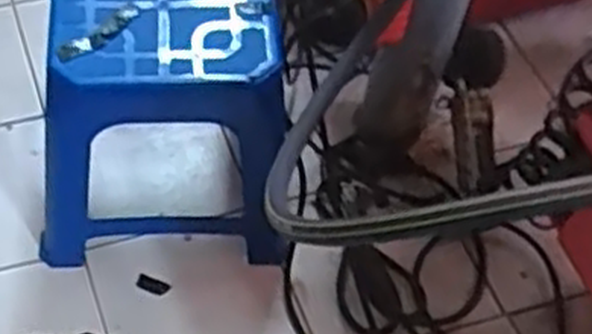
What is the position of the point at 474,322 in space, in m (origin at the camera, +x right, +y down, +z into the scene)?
(0.183, 0.163, 1.023)

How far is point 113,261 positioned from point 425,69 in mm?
397

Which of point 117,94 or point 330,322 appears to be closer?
point 117,94

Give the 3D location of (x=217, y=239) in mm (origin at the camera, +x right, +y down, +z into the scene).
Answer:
(-85, 78, 1035)

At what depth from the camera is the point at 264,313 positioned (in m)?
1.005

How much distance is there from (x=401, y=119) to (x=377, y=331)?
0.269 m

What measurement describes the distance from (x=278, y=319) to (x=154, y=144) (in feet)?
0.880

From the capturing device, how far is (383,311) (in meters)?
1.007

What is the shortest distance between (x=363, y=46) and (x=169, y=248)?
316mm

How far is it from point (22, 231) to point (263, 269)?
273 mm

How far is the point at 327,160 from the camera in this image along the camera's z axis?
111.6cm

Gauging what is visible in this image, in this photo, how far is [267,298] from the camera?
1014 mm

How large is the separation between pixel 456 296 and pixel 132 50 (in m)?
0.434

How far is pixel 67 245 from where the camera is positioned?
1006mm

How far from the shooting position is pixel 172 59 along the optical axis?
2.857 feet

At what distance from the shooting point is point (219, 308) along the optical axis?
39.67 inches

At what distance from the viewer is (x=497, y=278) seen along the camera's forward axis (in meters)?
1.063

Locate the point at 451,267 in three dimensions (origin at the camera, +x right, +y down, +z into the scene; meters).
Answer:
(0.166, 0.110, 1.060)

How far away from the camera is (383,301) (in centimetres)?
101.2

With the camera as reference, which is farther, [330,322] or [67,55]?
[330,322]
